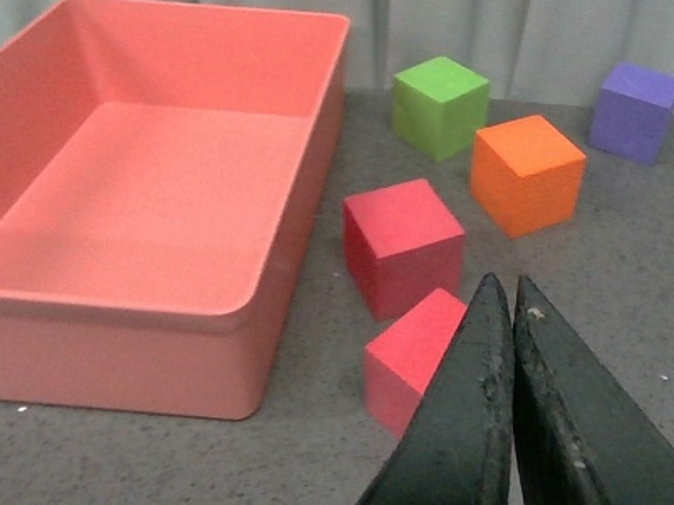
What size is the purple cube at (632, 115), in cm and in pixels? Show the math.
Actual size ≈ 8.1 cm
Endpoints: (619, 155), (648, 69)
Size in pixels = √((648 - 619)² + (155 - 69)²) = 91 px
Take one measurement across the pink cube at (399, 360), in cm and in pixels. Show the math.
Actual size ≈ 7.7 cm
Endpoints: (372, 414), (437, 289)
Size in pixels = √((437 - 372)² + (414 - 289)²) = 141 px
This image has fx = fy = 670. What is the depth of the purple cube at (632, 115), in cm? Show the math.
Distance = focal length · actual size / size in pixels = 670 · 8.1 / 91 = 59.6 cm
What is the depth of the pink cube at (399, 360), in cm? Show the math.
Distance = focal length · actual size / size in pixels = 670 · 7.7 / 141 = 36.6 cm
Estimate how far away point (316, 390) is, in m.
0.388
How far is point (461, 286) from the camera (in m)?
0.463
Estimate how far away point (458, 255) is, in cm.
42.8
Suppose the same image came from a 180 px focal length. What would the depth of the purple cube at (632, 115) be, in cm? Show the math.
Distance = focal length · actual size / size in pixels = 180 · 8.1 / 91 = 16.0 cm
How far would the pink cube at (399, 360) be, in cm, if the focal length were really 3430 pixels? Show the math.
Distance = focal length · actual size / size in pixels = 3430 · 7.7 / 141 = 187.3 cm
